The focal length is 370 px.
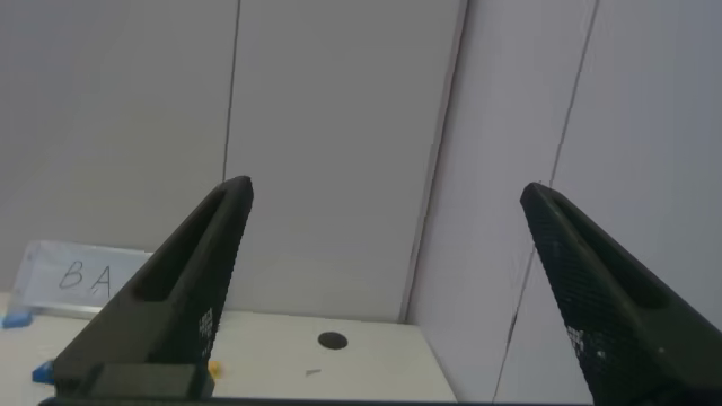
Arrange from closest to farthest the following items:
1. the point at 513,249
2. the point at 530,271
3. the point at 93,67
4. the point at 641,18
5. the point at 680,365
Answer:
the point at 680,365 → the point at 641,18 → the point at 530,271 → the point at 513,249 → the point at 93,67

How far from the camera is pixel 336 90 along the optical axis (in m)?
0.695

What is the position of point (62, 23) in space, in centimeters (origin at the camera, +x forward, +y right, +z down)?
(61.0, -49.7, -31.0)

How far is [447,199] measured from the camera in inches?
28.81

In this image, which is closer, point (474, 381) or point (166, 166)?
point (474, 381)

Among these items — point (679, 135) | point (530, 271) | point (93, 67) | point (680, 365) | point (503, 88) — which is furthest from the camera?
point (93, 67)

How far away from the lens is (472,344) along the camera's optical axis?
60.8 centimetres

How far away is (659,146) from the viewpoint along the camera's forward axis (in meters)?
0.339

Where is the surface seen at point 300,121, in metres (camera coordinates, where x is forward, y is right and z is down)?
(0.698, -0.109, -0.163)

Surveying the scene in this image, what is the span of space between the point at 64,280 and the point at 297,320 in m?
0.436

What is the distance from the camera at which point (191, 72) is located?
0.652m

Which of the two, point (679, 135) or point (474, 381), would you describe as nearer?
point (679, 135)

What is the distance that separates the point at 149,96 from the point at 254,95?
0.606ft

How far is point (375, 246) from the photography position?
78.3cm

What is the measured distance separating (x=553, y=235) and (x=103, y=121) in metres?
0.769

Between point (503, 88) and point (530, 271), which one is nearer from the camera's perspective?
point (530, 271)

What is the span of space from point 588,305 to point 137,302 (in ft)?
0.337

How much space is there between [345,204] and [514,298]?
0.366 m

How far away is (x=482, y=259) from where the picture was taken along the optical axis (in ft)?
1.982

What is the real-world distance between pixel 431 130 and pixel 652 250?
471mm

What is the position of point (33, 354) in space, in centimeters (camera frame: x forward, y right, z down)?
(55.4, -49.7, 22.6)

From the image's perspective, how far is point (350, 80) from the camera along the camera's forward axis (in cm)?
69.5

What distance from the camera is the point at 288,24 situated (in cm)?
65.5
